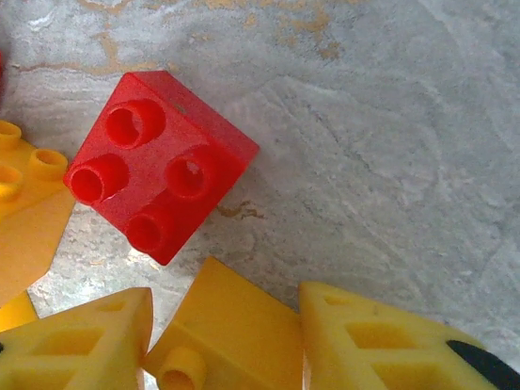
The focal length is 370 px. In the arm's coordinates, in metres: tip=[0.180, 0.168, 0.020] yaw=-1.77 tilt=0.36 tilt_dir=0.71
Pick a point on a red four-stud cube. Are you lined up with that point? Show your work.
Red four-stud cube: at (158, 164)
Where the gripper would land: (224, 303)
Gap right in the picture ≈ -0.011 m
Gap up in the picture ≈ 0.039 m
Picture right, in the arm's axes = (cos(yaw), sin(yaw)) = (cos(-1.77), sin(-1.77)) = (-0.198, -0.980)
Picture up, in the arm's axes = (-sin(yaw), cos(yaw)) = (0.980, -0.198)
Move = gap right · picture right + gap up · picture up = -0.011 · (-0.198, -0.980) + 0.039 · (0.980, -0.198) = (0.040, 0.003) m
Goal = tip + move = (0.180, 0.168) + (0.040, 0.003) = (0.220, 0.171) m
Length of the move = √(0.040² + 0.003²) = 0.040 m
Lined up (within 0.02 m)? 0.040 ≥ 0.02, so no
